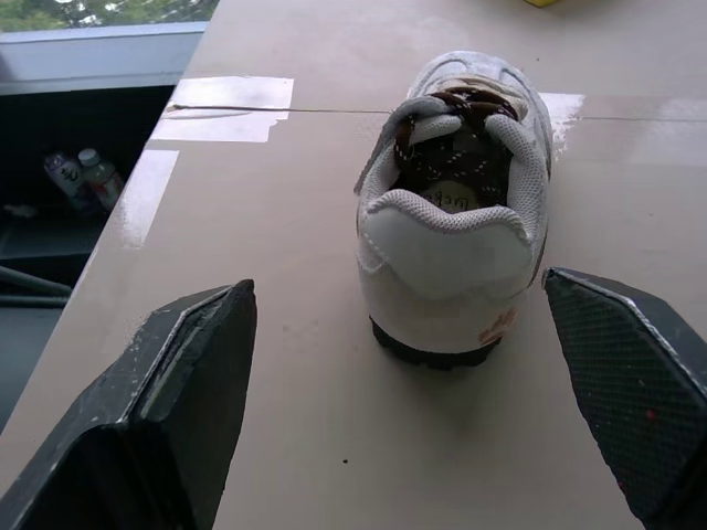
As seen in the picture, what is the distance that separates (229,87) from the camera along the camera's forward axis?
0.30 meters

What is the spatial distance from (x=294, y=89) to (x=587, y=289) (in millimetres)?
261

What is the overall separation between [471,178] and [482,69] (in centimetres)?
7.7

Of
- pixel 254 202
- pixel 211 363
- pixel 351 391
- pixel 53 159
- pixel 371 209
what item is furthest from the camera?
pixel 53 159

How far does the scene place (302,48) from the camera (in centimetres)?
32.9

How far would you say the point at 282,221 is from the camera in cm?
23.3

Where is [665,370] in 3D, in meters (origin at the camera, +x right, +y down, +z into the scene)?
(0.044, 0.016, 0.063)

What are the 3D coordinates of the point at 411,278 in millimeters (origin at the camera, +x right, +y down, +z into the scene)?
(15, 5, 130)

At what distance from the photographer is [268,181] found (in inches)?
9.86

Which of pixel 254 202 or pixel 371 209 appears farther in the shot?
pixel 254 202

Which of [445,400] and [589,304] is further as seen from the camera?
[445,400]

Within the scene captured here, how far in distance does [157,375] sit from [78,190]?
2.946ft

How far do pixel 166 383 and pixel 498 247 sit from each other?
9.1cm

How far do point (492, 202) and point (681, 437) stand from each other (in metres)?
0.10

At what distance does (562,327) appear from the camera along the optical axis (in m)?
0.10

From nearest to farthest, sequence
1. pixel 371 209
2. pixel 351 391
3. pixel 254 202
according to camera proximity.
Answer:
pixel 371 209, pixel 351 391, pixel 254 202

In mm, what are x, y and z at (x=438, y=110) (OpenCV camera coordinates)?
(26, -51, 148)

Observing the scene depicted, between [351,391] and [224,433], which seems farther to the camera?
[351,391]

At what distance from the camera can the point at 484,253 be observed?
120 mm

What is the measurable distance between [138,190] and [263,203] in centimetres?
7.9

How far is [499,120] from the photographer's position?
14.2 cm

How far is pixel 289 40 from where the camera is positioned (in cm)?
33.8

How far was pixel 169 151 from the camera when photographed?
0.889 feet
